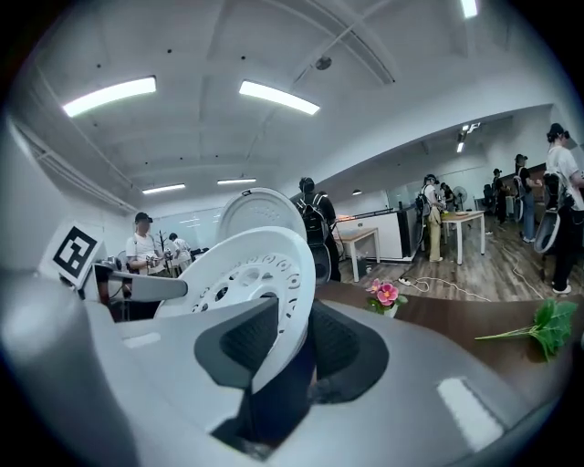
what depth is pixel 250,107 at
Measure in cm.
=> 221 centimeters.
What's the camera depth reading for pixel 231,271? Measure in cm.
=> 21 centimeters.
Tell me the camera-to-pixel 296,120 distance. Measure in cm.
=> 283 centimeters.
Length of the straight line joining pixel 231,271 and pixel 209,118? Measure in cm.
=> 363 centimeters.
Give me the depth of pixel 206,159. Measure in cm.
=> 361 centimeters.
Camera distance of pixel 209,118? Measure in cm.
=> 218 centimeters.
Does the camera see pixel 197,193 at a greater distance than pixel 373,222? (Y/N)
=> Y.
